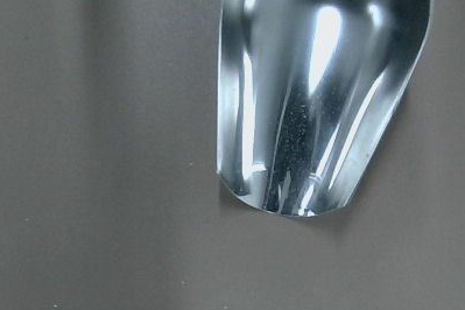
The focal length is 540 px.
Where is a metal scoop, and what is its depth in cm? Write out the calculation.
Location: (319, 82)
Opposite edges: (217, 86), (407, 86)
Size in pixels = 407 - 217 = 190 px
Physical size ≈ 9.1 cm
Distance = focal length · physical size / size in pixels = 540 · 9.1 / 190 = 25.9 cm
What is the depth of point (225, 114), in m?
0.264
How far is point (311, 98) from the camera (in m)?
0.262
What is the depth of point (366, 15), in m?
0.257
